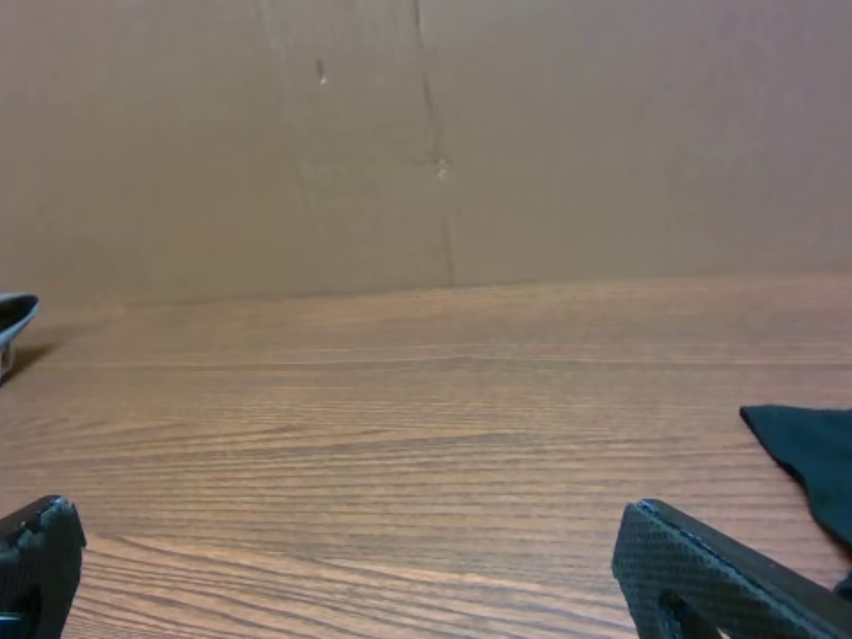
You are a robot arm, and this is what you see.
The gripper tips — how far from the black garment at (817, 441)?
14.2 inches
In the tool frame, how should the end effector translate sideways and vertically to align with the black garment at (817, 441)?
right: 10.6 inches; down: 5.2 inches
